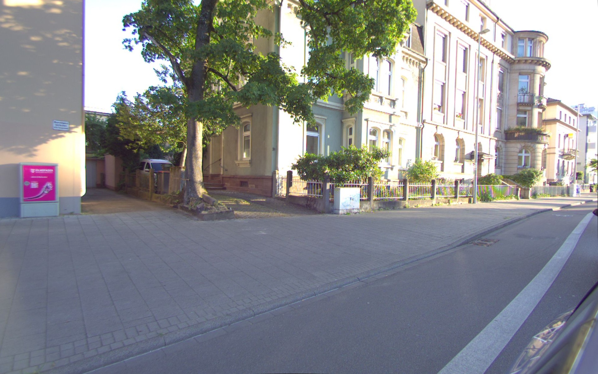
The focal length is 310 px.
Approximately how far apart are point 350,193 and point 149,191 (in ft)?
29.0

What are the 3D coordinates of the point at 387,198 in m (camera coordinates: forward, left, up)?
(14.25, -4.25, -0.69)

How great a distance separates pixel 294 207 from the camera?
11.9 meters

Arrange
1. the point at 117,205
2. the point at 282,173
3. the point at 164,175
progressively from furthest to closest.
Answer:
1. the point at 282,173
2. the point at 164,175
3. the point at 117,205

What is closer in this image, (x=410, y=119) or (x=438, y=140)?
(x=410, y=119)

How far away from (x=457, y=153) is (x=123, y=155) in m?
26.6

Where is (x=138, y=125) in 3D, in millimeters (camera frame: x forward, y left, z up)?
(12638, 6418, 2263)

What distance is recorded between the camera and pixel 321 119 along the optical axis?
16095 millimetres

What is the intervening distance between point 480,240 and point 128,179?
1914cm

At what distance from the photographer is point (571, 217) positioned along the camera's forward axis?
1359 cm

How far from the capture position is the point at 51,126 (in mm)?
8239

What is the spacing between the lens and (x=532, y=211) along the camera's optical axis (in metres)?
14.8

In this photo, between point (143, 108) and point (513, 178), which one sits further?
point (513, 178)

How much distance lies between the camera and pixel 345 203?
11543mm

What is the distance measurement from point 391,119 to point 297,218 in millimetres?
10615

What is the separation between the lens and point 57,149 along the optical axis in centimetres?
835

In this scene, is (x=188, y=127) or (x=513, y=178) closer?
(x=188, y=127)

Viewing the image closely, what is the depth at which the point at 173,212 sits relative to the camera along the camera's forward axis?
9574mm

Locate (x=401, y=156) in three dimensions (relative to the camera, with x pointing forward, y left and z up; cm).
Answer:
(2131, -731, 179)

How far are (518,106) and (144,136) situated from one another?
3528 cm

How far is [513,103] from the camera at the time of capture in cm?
3200

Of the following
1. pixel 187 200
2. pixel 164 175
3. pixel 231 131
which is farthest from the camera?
pixel 231 131

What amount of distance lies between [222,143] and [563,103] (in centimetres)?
5065
